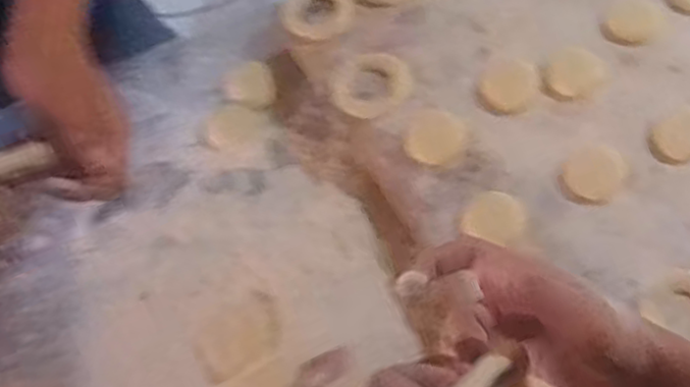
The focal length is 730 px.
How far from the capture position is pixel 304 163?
701mm

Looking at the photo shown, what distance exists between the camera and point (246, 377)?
0.616 metres

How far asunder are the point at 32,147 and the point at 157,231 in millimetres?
171

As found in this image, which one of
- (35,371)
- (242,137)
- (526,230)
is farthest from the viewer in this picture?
(242,137)

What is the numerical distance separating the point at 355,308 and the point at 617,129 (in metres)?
0.263

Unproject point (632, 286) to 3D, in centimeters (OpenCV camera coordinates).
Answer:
(22.3, 7.4, 54.1)

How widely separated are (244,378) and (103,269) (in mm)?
159

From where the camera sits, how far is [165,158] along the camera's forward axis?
28.34 inches

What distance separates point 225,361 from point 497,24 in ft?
1.215

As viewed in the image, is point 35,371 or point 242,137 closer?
point 35,371

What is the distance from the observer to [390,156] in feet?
2.054

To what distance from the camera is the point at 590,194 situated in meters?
0.569

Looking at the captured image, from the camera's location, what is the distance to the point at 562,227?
0.566 m

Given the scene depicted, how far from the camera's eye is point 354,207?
25.28 inches

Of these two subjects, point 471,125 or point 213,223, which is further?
point 213,223

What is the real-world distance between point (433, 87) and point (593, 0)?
0.177 m

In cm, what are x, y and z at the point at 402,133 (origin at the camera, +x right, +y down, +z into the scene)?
(5.1, -5.1, 62.7)

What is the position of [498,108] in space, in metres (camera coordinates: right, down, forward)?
(0.133, -0.073, 0.618)

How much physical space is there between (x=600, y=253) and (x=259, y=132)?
13.36 inches

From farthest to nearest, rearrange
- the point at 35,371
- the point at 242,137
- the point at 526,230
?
the point at 242,137 > the point at 35,371 > the point at 526,230

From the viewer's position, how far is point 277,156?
709 millimetres

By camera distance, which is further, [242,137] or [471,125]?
[242,137]

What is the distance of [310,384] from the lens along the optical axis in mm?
353
